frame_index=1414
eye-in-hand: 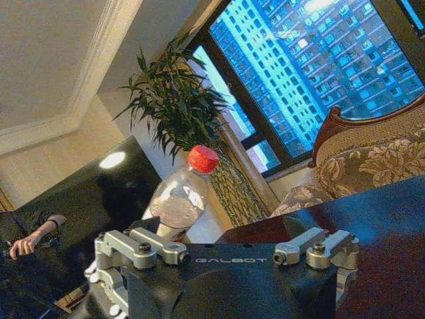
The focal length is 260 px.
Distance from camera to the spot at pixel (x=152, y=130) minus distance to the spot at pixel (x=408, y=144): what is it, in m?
Looks like 1.41 m.
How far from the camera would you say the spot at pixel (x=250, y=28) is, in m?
Approximately 2.18 m.
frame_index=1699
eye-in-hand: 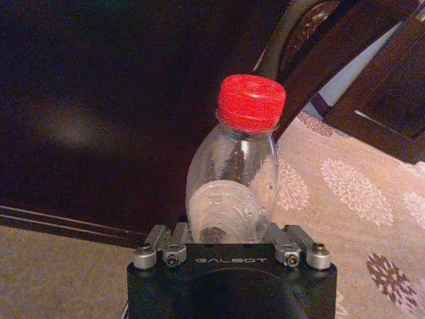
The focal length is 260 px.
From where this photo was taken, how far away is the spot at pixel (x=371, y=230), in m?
About 1.37 m from the camera.
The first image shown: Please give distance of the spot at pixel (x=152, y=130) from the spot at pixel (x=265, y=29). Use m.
It comes to 1.34 m.
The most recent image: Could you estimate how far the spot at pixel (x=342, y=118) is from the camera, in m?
Around 2.14 m.
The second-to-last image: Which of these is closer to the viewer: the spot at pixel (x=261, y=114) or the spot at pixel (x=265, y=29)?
Going with the spot at pixel (x=265, y=29).
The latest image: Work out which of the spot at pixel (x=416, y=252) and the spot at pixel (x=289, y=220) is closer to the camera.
The spot at pixel (x=289, y=220) is nearer the lens.
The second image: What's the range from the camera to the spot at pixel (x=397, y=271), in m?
1.22 m, roughly.
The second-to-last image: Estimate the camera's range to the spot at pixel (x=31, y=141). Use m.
Around 2.32 m.
